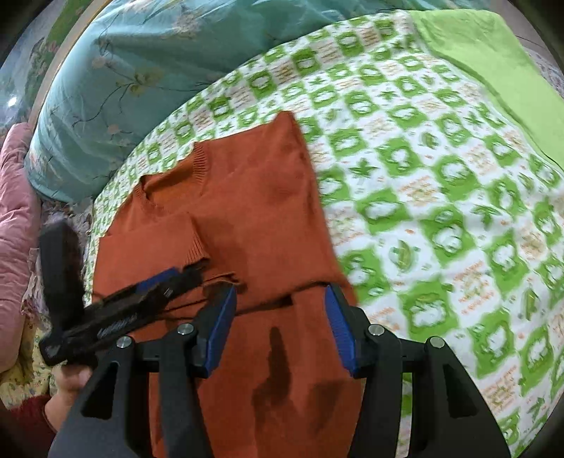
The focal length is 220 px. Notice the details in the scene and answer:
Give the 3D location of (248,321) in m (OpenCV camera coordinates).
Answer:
(-0.027, 0.076, 0.179)

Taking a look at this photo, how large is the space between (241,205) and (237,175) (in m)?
0.048

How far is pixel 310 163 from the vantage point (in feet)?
0.695

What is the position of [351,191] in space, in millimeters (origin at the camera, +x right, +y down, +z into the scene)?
(67, -39, 192)

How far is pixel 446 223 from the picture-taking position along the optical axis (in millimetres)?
135

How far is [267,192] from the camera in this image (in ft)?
0.728

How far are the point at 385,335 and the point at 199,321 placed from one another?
0.250ft

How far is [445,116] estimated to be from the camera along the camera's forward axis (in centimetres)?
16.2

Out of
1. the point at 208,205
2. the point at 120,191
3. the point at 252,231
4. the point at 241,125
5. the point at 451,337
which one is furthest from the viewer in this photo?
the point at 120,191

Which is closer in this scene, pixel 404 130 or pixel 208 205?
pixel 404 130

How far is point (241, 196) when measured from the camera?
0.788 ft

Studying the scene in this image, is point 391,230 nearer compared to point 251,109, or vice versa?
point 391,230

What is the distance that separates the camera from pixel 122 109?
300 millimetres

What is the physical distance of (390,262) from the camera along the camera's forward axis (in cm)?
15.0

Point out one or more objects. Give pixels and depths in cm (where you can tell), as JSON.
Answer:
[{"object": "sweater", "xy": [254, 211], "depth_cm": 22.2}, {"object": "plain green sheet", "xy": [501, 70]}, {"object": "teal floral quilt", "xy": [116, 88]}]

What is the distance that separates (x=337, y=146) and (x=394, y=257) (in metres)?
0.134

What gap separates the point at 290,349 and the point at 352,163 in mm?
178

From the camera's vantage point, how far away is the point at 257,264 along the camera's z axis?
192mm
